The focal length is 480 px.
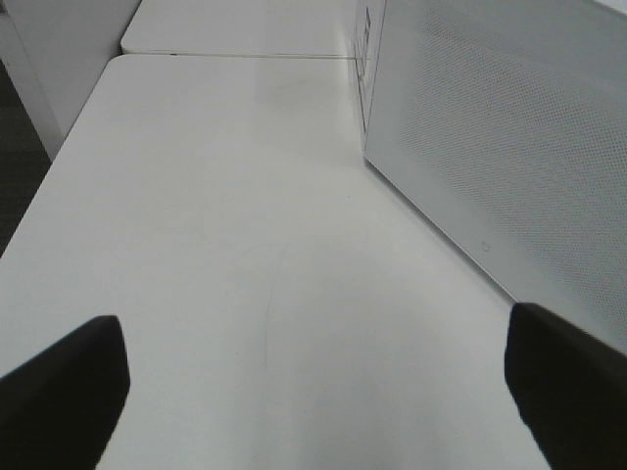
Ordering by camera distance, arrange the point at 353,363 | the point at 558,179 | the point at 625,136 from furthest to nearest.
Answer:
the point at 353,363, the point at 558,179, the point at 625,136

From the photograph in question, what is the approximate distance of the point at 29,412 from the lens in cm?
8.3

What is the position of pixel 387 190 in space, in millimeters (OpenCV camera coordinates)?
(80, -25, 513)

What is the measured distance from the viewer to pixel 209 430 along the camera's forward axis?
0.343m

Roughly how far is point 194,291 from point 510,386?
0.339m

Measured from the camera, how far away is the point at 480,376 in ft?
1.230

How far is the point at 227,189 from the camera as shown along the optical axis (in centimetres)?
50.9

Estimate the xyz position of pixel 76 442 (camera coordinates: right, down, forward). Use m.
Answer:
(-0.047, 0.046, 0.098)

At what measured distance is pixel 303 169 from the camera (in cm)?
53.3

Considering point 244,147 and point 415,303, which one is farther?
point 244,147

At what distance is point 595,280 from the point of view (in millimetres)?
339

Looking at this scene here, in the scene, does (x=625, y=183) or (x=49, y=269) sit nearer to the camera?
(x=625, y=183)

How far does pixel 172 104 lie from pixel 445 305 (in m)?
0.409

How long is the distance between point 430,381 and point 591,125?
21.2 centimetres

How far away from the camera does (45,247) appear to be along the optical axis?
45.2 centimetres

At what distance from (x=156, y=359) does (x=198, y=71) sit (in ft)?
1.372

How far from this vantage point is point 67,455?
0.094 m
